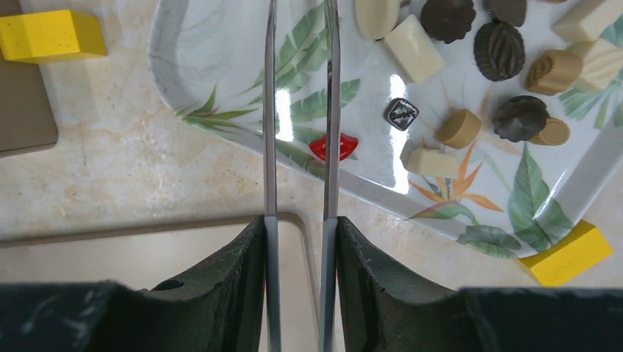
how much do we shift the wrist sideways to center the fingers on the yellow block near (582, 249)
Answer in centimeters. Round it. right by 19 centimeters
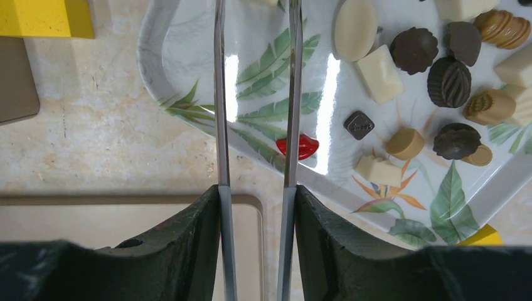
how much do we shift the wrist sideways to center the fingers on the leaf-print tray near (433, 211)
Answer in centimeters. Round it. right by 15 centimeters
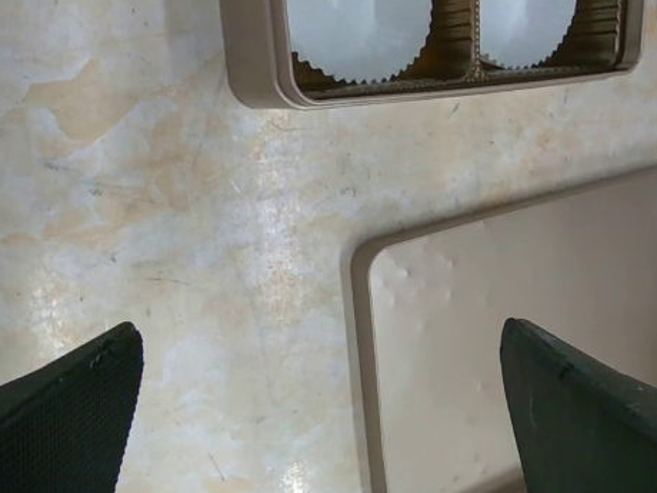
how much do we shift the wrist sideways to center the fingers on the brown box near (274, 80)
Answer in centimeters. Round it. left by 2 centimeters
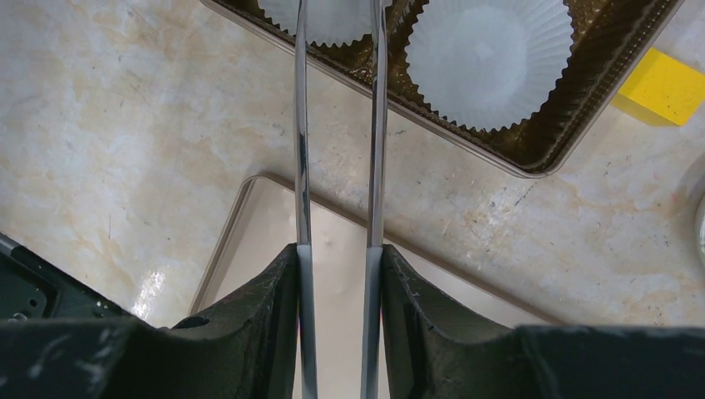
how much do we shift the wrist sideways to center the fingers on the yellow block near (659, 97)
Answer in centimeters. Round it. right by 16 centimeters
